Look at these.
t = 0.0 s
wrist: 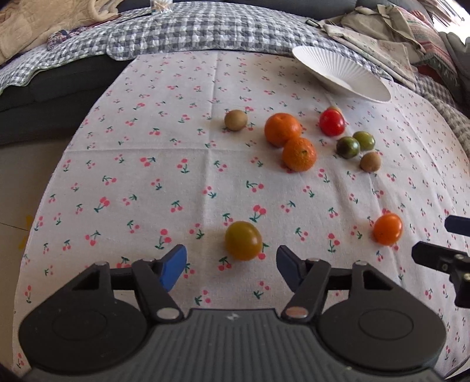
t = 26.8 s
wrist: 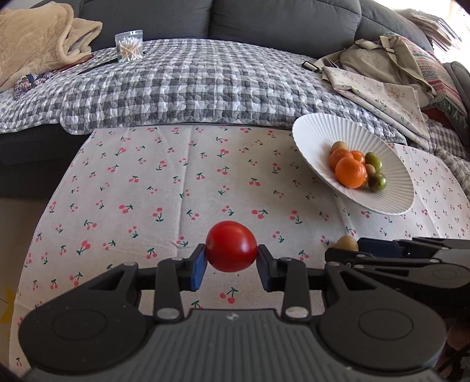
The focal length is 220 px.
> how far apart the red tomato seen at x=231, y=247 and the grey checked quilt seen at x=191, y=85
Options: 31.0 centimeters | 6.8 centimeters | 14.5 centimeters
31.0 centimeters
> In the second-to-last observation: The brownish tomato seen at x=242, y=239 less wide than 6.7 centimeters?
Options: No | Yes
Yes
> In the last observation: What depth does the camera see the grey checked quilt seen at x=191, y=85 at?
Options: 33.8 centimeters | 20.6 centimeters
33.8 centimeters
